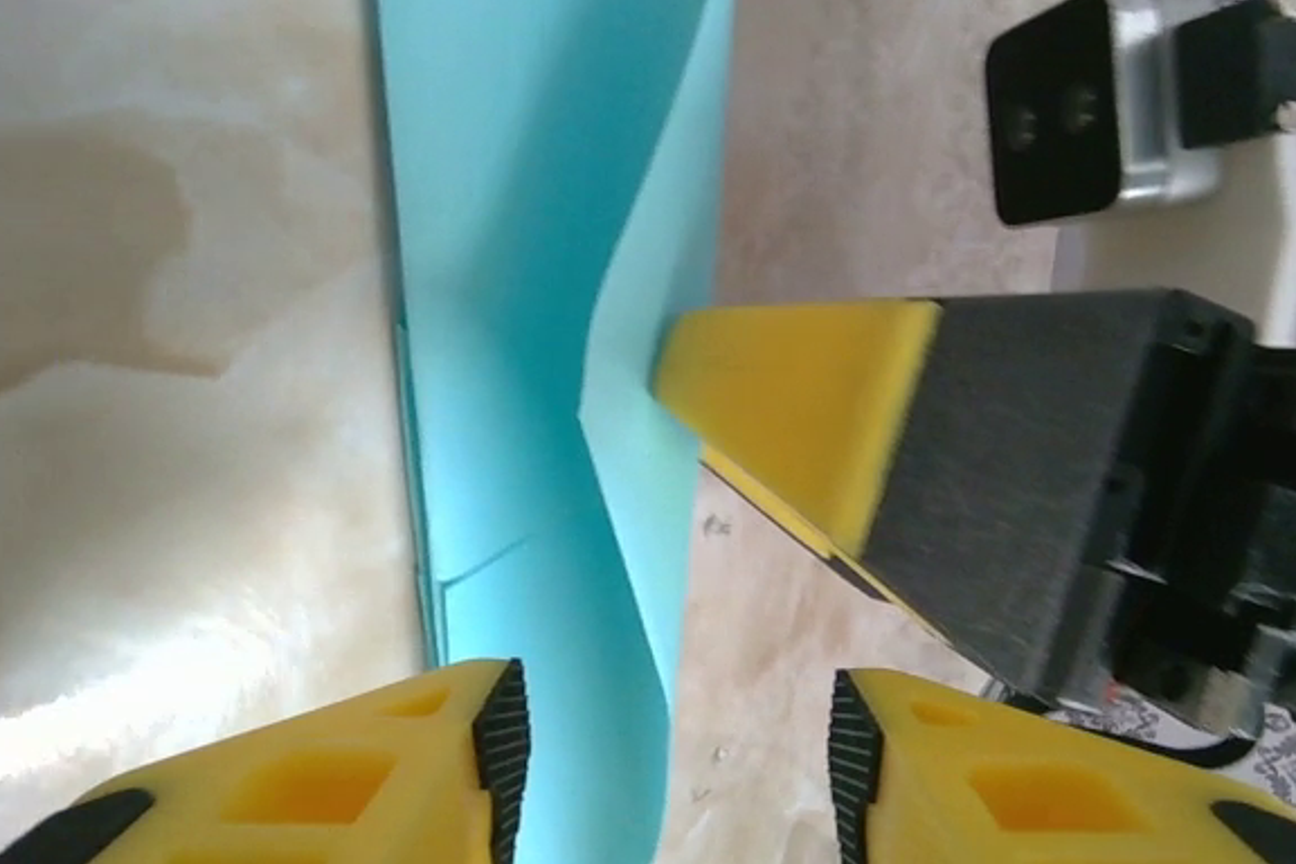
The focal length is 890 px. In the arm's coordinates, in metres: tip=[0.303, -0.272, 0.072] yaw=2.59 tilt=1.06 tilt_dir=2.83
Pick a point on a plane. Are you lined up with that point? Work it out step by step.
Plane: at (509, 176)
Where the gripper would land if lowered vertically: (323, 583)
Error right in the image ≈ 0.039 m
Error up in the image ≈ 0.055 m
Image right, in the arm's axes = (cos(yaw), sin(yaw)) = (cos(2.59), sin(2.59)) = (-0.852, 0.524)
Image up, in the arm's axes = (-sin(yaw), cos(yaw)) = (-0.524, -0.852)
Move = error right × image right + error up × image up = 0.039 × (-0.852, 0.524) + 0.055 × (-0.524, -0.852) = (-0.062, -0.026) m
New position = tip + move = (0.303, -0.272) + (-0.062, -0.026) = (0.241, -0.298) m
Length of the move = √((-0.062)² + (-0.026)²) = 0.067 m
Lined up (within 0.02 m)? 0.067 ≥ 0.02, so no
